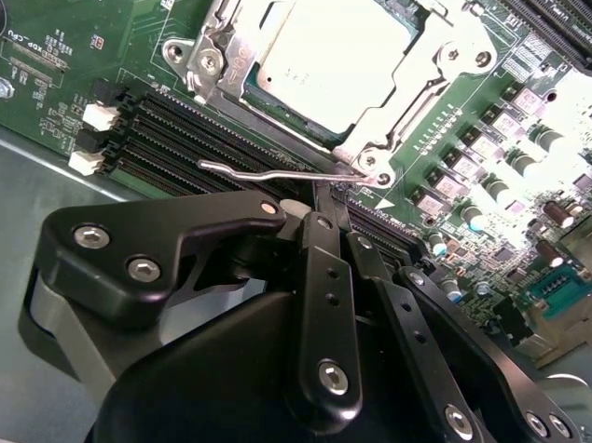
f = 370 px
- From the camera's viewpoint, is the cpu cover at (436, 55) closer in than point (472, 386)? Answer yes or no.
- no
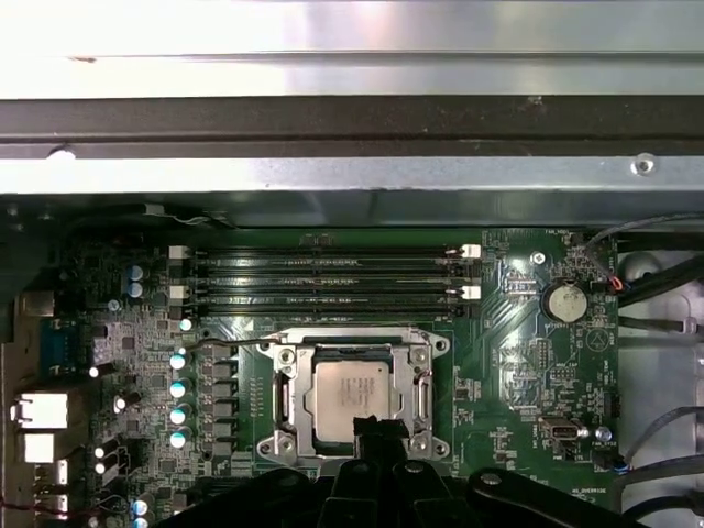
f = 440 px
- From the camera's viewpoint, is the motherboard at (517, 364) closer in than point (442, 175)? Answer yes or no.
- no
